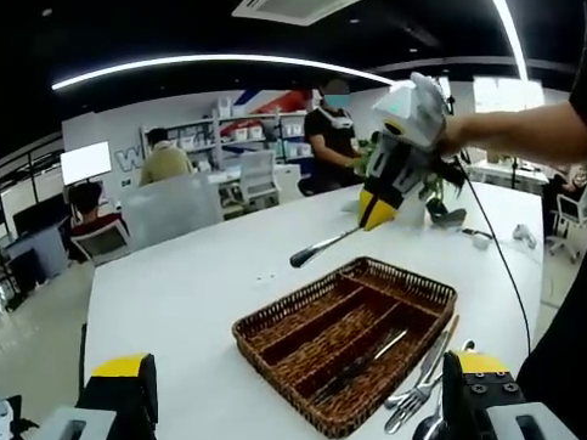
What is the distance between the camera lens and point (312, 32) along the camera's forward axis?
325.4cm

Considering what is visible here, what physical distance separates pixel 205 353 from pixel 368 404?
0.296 m

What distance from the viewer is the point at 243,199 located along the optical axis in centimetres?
289.8

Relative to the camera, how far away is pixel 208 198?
47.78 inches

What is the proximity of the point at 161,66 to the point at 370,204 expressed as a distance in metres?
4.681

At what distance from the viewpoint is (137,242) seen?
999mm

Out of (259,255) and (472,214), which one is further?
(472,214)

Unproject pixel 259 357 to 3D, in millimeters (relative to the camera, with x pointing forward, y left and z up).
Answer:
(319, 48, -191)

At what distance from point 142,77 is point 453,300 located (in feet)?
16.535

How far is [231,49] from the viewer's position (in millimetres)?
3437

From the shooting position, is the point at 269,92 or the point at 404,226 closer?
the point at 404,226

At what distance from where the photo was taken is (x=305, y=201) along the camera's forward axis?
53.54 inches

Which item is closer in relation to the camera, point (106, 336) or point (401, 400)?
point (401, 400)

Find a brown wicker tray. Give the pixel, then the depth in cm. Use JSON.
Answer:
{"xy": [278, 340], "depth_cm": 36.3}

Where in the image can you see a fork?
(323, 244)

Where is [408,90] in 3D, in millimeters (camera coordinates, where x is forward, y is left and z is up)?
(234, -124, 144)

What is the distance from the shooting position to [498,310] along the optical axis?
384 millimetres

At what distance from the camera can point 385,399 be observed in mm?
269

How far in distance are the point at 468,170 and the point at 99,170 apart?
176.70 inches

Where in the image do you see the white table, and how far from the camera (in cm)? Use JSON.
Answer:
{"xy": [181, 314], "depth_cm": 51.3}
